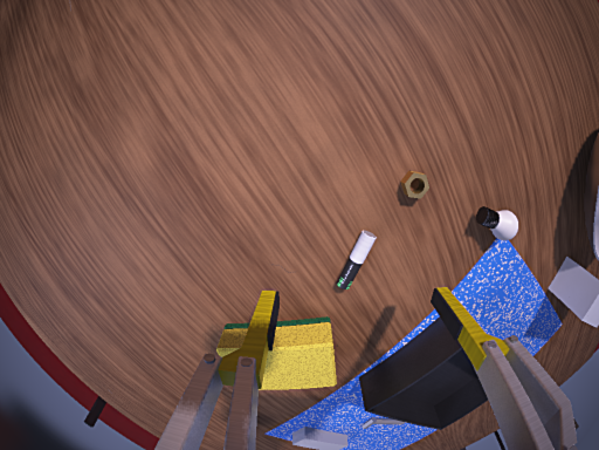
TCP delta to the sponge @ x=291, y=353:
left: 4.1 cm, down: 6.2 cm, forward: 1.5 cm
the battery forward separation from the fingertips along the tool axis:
3.5 cm
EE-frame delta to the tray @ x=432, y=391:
right: 13.1 cm, down: 19.4 cm, forward: 5.2 cm
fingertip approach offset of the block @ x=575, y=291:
1.5 cm
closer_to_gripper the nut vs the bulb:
the nut
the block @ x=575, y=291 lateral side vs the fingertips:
right
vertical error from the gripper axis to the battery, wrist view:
up: 0.8 cm
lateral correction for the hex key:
right
